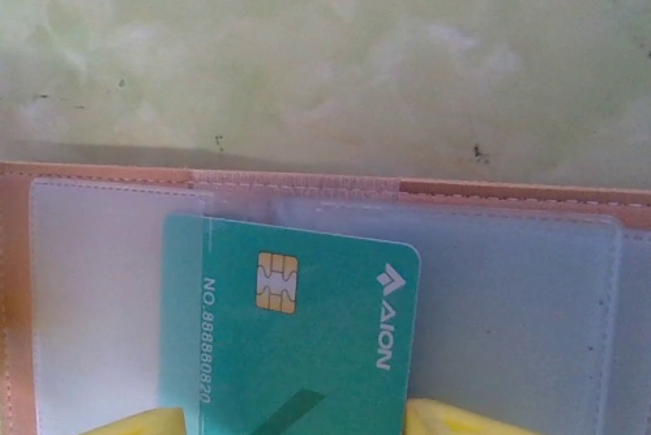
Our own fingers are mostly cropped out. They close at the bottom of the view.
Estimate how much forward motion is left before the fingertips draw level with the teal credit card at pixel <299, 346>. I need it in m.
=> 0.007 meters
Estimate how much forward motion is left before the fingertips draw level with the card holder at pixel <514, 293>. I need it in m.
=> 0.007 meters
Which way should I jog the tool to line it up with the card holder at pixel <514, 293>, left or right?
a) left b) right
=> b
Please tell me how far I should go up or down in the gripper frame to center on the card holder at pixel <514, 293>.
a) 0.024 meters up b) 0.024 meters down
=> a
